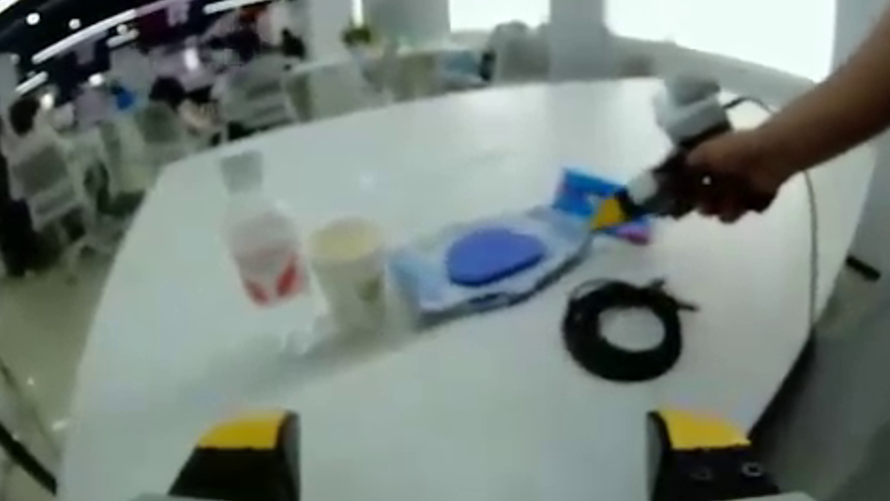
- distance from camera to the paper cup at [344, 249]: 31.0 cm
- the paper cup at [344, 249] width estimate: 5.6 cm
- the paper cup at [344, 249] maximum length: 9.5 cm
